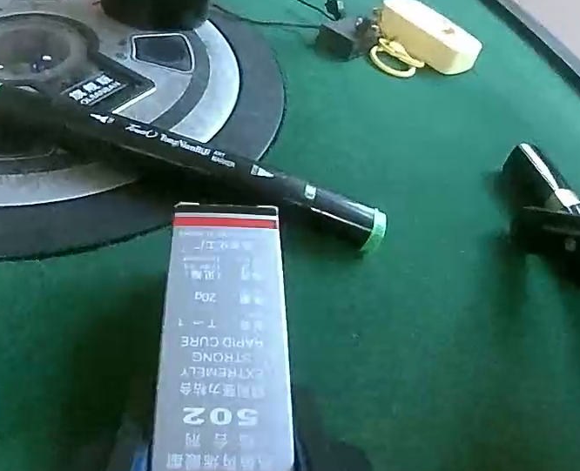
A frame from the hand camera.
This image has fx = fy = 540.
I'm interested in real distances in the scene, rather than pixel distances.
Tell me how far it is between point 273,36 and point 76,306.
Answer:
0.184 metres
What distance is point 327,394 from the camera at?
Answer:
0.138 metres
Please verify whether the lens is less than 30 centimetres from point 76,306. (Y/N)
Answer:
Y
